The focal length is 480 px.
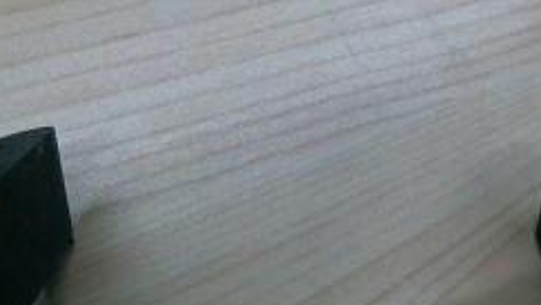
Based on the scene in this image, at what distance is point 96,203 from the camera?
3.81 inches

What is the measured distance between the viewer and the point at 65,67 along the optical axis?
109 millimetres

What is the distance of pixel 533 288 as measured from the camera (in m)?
0.091

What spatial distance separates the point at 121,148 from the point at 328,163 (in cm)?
4.4

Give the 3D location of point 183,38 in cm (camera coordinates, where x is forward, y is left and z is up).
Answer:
(11.2, 2.0, 2.6)

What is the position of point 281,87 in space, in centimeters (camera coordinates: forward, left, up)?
(10.8, -0.2, 1.4)

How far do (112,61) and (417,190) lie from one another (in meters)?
0.073

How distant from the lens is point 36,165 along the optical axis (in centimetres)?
7.4

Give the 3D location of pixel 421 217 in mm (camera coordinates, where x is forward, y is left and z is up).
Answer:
(96, -30, -13)

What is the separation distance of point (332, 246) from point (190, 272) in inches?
1.10

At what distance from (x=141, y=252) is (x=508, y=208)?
0.242ft

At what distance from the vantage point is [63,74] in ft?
0.356

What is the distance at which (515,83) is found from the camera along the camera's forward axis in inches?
4.28

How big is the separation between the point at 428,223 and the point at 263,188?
0.110 feet

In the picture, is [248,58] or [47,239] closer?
[47,239]

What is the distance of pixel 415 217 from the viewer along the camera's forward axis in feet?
0.316

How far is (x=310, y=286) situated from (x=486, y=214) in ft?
0.126

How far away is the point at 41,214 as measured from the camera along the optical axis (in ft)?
0.246

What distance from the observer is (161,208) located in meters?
0.097

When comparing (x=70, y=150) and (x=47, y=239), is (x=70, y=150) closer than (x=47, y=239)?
No
